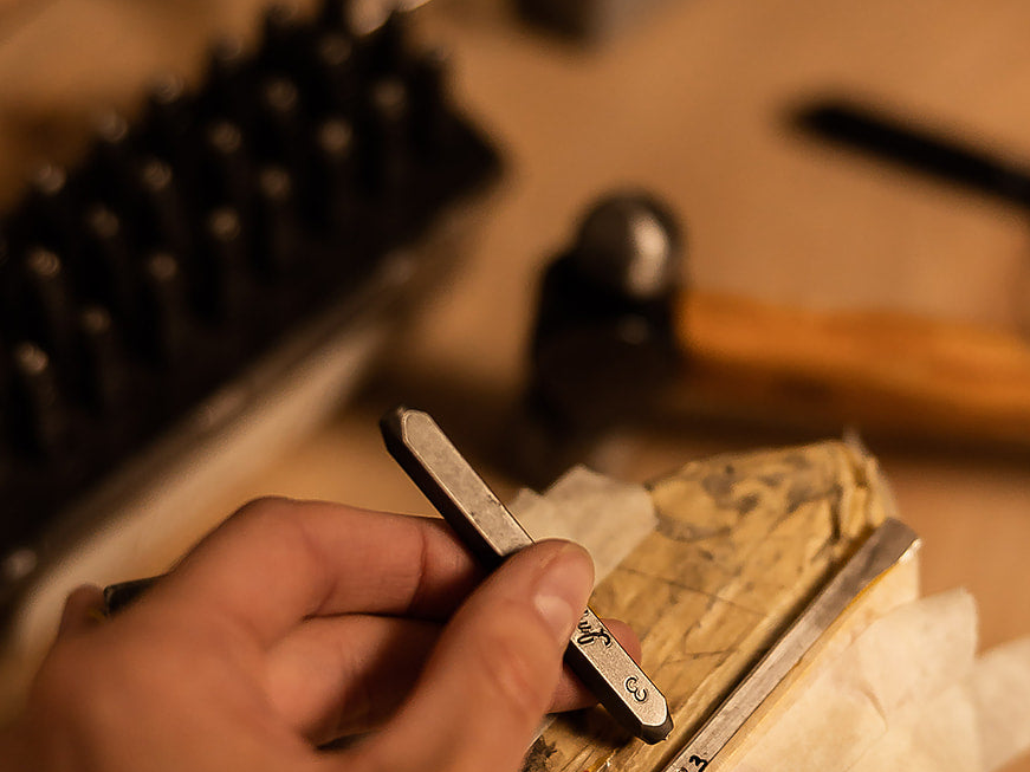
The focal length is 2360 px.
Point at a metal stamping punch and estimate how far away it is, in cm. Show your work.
Pixel: (510, 538)
Edge pixels: (392, 414), (665, 735)
Apparent size = sqrt((665 - 392)**2 + (735 - 414)**2) = 421 px
Physical size ~ 7.0 cm
Depth = focal length * physical size / apparent size = 2360 * 7.0 / 421 = 39.2 cm
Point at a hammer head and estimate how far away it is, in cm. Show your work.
Pixel: (604, 323)
Edge pixels: (555, 461), (646, 193)
Apparent size = sqrt((646 - 555)**2 + (461 - 193)**2) = 283 px
Physical size ~ 5.9 cm
Depth = focal length * physical size / apparent size = 2360 * 5.9 / 283 = 49.2 cm
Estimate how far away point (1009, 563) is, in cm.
52.1
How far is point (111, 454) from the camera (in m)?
0.483
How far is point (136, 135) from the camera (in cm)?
51.8
